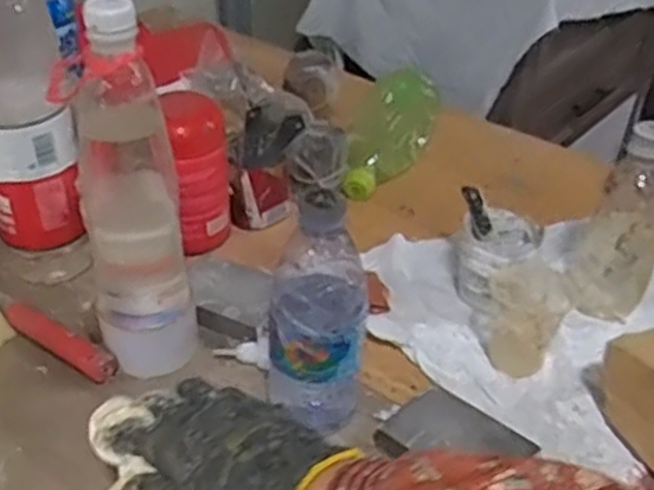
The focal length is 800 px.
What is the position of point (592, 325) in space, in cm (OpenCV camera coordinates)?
(22.9, 7.4, 72.2)

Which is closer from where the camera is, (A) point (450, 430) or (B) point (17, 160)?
(A) point (450, 430)

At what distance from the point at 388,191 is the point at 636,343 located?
0.36 meters

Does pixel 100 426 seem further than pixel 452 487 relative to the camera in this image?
Yes

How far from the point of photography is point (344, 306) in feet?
1.78

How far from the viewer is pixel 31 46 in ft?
2.10

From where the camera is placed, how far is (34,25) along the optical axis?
0.64m

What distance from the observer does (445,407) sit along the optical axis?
61.5 centimetres

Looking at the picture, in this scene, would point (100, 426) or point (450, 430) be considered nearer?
point (100, 426)

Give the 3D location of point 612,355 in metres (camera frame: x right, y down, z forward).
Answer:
(0.208, 0.084, 0.605)

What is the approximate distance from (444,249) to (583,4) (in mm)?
819

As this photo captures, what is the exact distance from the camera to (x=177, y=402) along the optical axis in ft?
1.58

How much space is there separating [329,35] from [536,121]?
1.366ft

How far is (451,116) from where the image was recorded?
0.97m

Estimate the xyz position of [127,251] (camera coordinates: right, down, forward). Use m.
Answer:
(-0.151, 0.006, 0.597)

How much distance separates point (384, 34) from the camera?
1536 millimetres

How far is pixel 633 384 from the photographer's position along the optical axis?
582mm

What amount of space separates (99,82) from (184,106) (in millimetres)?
202

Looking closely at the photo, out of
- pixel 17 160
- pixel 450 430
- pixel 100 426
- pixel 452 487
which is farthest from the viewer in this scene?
pixel 17 160

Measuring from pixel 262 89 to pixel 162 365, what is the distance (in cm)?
37.8

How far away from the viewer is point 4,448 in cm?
57.3

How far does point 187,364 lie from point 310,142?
0.940 feet

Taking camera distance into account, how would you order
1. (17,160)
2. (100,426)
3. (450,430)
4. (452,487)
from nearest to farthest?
(452,487) < (100,426) < (450,430) < (17,160)
